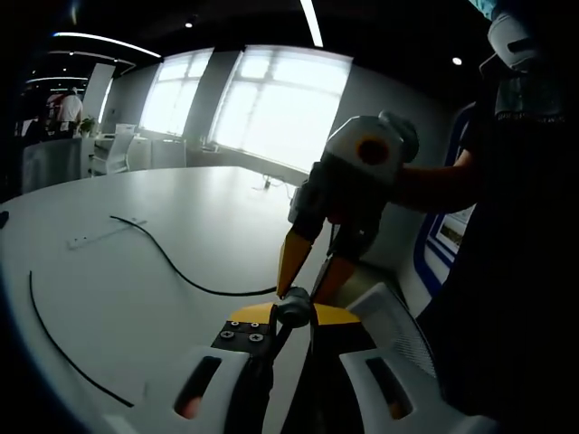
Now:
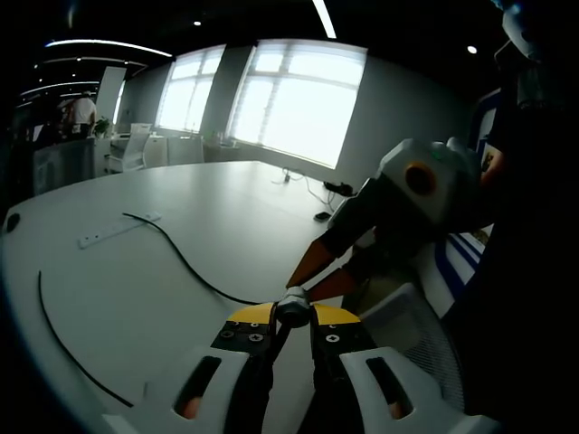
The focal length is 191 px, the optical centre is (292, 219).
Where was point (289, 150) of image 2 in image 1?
[269, 156]
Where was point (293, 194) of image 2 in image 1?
[273, 200]
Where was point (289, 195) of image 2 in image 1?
[269, 201]
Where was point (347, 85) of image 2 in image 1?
[331, 93]
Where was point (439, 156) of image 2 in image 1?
moved
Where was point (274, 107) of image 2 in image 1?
[257, 113]
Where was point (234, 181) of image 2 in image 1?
[216, 186]
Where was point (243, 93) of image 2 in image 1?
[228, 98]
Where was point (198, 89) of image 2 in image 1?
[184, 91]
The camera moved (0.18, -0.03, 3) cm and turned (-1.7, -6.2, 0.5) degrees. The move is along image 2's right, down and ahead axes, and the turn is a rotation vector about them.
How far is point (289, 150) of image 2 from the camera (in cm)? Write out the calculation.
Same point in image 1: (269, 156)
Lens distortion: small
Without the rotation = (269, 156) rotated by (1.7, 6.2, -0.5) degrees = (289, 150)
Disparity in x = 289 - 289 = 0 px, too small to triangulate
Depth ≈ 252.0 cm
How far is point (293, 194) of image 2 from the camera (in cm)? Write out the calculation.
Same point in image 1: (273, 200)
Lens distortion: small
Without the rotation = (273, 200) rotated by (1.7, 6.2, -0.5) degrees = (294, 194)
Disparity in x = 294 - 293 = 1 px, too small to triangulate
Depth ≈ 117.7 cm
